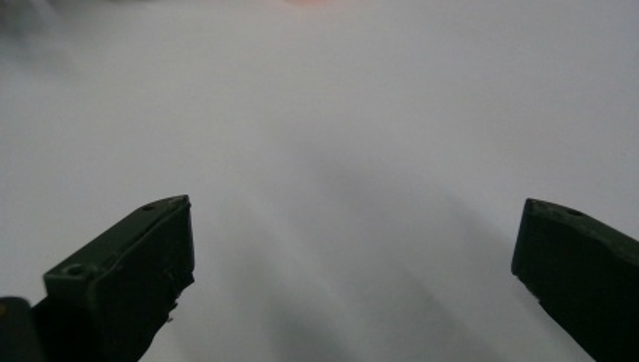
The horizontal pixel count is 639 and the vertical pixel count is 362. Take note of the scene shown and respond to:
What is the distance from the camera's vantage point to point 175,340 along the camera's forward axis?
11.7 cm

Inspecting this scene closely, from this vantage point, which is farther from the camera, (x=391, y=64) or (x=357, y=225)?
(x=391, y=64)

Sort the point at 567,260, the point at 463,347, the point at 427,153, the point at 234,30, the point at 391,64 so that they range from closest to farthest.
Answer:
the point at 567,260 → the point at 463,347 → the point at 427,153 → the point at 391,64 → the point at 234,30

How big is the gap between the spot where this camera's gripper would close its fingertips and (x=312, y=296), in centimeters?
4.0

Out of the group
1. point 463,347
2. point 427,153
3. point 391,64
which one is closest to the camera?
point 463,347

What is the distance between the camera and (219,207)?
0.149m

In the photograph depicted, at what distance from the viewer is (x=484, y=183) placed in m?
0.147

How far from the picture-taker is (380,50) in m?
0.210

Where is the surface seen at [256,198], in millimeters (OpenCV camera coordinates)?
(-28, 8, 151)

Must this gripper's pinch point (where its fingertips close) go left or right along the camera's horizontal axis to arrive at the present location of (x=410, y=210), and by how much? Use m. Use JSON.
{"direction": "right", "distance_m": 0.031}

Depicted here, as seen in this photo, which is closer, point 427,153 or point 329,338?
point 329,338

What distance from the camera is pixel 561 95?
175 mm

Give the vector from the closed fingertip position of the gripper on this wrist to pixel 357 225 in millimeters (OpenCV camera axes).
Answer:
(8, 12, 27)

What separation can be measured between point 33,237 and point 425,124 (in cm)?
19.3

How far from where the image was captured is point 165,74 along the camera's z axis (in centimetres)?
21.0

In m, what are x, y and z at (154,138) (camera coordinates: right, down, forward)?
(-0.090, -0.023, 0.178)

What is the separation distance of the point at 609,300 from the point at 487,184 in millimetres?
84

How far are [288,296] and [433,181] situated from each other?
0.266ft

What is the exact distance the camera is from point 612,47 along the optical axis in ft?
0.640

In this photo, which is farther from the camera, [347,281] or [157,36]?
[157,36]

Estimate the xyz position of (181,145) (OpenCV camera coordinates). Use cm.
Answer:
(-7.3, -1.9, 17.3)

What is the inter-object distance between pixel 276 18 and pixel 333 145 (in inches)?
5.20

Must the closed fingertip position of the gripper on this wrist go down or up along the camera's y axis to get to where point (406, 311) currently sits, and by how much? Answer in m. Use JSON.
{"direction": "down", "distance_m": 0.041}

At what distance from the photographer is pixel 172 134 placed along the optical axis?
17.8 cm

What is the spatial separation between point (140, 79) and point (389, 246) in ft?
0.612

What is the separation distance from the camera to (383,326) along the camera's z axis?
115 millimetres

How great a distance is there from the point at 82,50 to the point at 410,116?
234 millimetres
